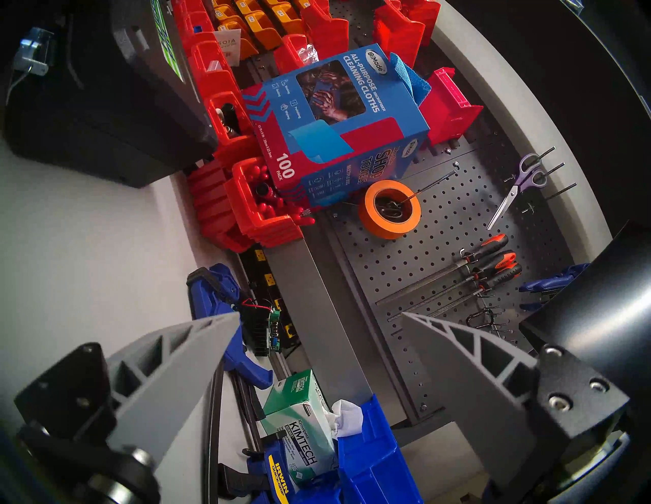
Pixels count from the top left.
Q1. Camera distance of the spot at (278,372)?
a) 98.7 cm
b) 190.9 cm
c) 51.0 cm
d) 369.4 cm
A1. c

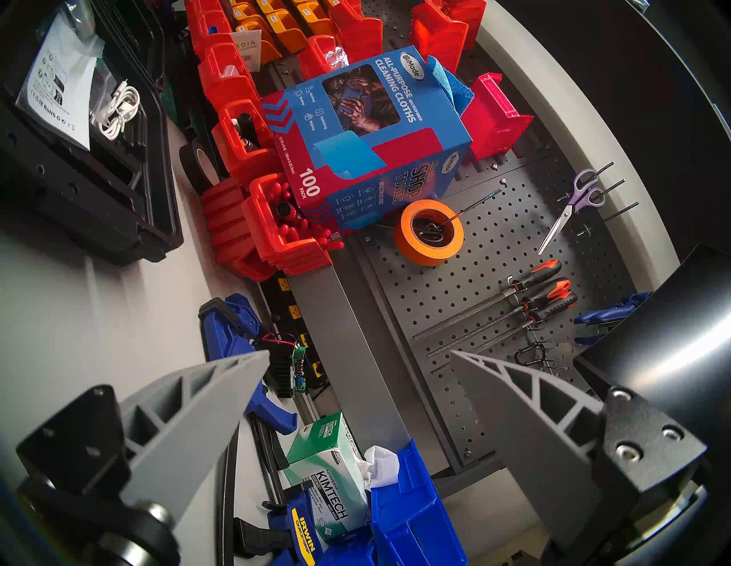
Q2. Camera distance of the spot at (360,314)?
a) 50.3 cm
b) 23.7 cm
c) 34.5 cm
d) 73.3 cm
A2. a

